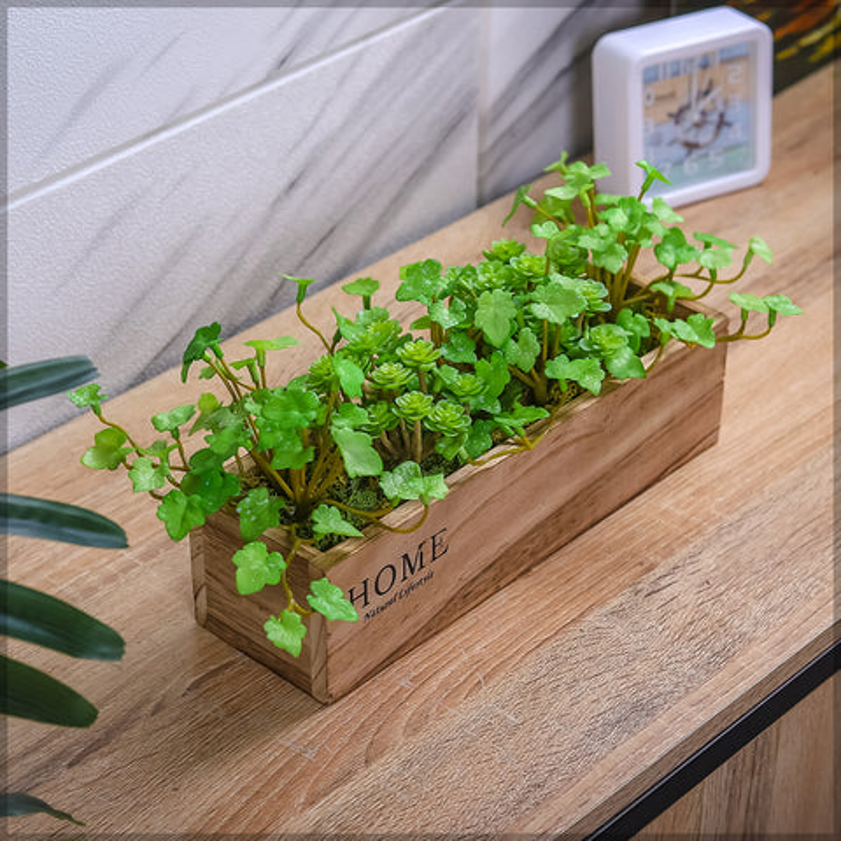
pixel <414, 559> camera depth: 0.845 metres.
pixel <621, 587> camera depth: 0.910 metres.
depth reading for the wooden planter box at <470, 528>: 0.865 metres.
viewer distance to the white clock at <684, 104>: 1.135 metres.
the clock display screen at <699, 114> camera range: 1.144 metres.
